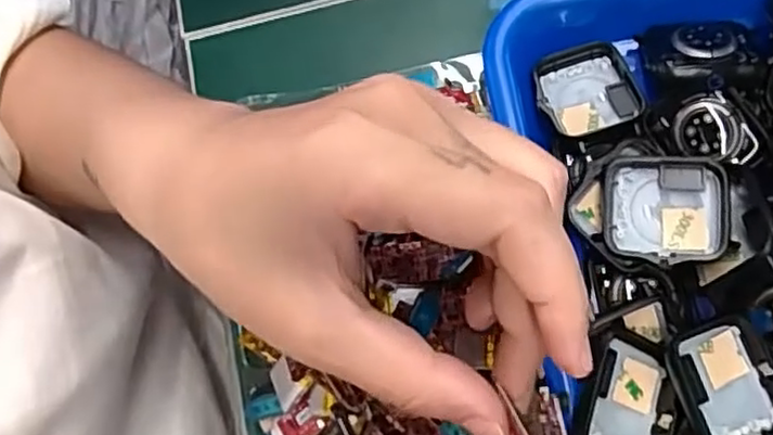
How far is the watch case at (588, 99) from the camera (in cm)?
27.7
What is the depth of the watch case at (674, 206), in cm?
24.8
